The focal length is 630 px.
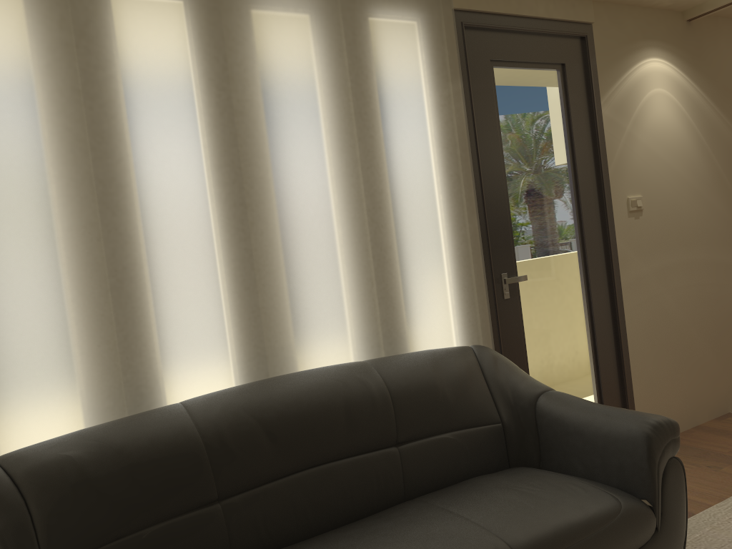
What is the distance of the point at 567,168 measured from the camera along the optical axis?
11.6 ft

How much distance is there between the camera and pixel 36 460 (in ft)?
6.17

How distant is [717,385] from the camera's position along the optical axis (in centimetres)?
409

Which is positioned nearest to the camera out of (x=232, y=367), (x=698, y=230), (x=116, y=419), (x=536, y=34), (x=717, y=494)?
(x=116, y=419)

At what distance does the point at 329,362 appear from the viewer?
2681 millimetres

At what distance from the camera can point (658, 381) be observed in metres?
3.80

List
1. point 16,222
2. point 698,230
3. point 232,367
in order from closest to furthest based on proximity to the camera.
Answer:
point 16,222 → point 232,367 → point 698,230

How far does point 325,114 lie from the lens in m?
2.71

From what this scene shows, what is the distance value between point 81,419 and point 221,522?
25.2 inches

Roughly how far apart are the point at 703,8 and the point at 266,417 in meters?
3.68

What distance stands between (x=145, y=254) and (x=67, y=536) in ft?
3.18

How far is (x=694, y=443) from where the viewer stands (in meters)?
3.68

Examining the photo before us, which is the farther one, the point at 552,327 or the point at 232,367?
the point at 552,327

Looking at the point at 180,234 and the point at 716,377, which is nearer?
the point at 180,234

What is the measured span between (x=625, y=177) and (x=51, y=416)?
10.5 feet

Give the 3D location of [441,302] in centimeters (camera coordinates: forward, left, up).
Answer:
(299, -36, -13)

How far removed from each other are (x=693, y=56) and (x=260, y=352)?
135 inches

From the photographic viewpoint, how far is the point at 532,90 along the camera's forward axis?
3.43 meters

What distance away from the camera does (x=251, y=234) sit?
2.53 meters

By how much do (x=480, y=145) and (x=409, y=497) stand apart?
1754mm

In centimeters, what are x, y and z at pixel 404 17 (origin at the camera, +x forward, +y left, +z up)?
(293, -18, 119)

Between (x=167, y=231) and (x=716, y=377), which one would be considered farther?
(x=716, y=377)

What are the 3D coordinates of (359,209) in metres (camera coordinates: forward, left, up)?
(2.78, 0.03, 0.29)
